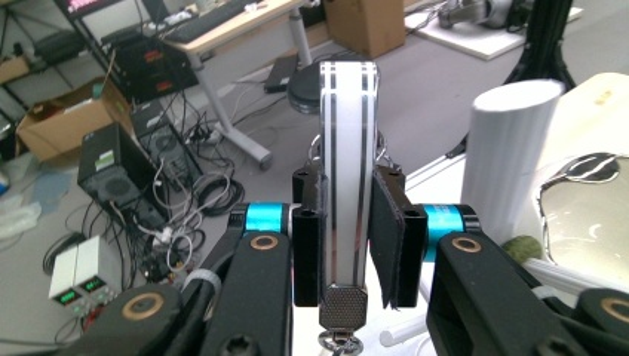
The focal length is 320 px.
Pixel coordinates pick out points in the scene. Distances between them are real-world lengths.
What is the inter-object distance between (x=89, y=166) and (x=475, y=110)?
1450 mm

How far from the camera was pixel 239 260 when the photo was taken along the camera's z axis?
0.209 feet

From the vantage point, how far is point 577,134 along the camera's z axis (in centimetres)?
44.3

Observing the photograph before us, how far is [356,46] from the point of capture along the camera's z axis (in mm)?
2173

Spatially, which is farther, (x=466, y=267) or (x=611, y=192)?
(x=611, y=192)

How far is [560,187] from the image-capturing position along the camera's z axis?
233 mm

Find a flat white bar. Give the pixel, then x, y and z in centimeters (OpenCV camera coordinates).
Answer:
[346, 149], at (0.9, -0.7, 8.7)

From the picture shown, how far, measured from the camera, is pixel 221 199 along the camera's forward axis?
4.696 feet

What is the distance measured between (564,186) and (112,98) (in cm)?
249.1

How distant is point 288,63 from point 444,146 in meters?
1.338

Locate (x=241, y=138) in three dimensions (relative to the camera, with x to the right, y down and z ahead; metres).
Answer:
(-0.370, -0.195, 1.650)

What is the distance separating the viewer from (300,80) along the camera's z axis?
1113 millimetres

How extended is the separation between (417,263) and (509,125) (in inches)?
1.80

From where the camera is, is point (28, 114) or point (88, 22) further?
point (88, 22)

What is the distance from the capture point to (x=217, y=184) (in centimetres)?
151.2

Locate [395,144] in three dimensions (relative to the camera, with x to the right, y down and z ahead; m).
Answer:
(0.369, -0.144, 1.443)

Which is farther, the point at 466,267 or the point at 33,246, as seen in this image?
the point at 33,246

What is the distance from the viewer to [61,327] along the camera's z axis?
3.884 feet
